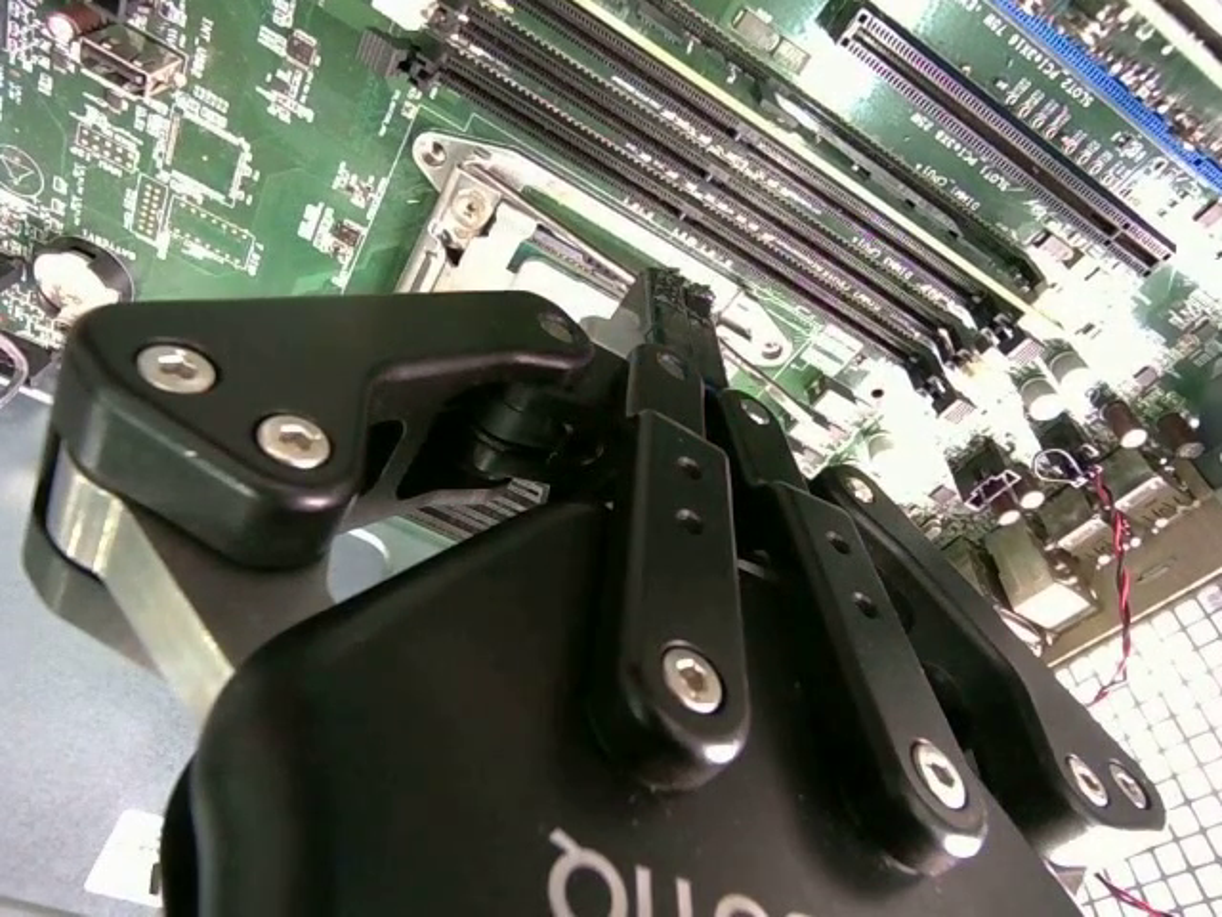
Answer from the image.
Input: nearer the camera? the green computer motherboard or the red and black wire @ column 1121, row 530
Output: The green computer motherboard, I think.
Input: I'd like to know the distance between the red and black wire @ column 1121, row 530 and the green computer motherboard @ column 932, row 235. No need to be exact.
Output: That's roughly 11cm.
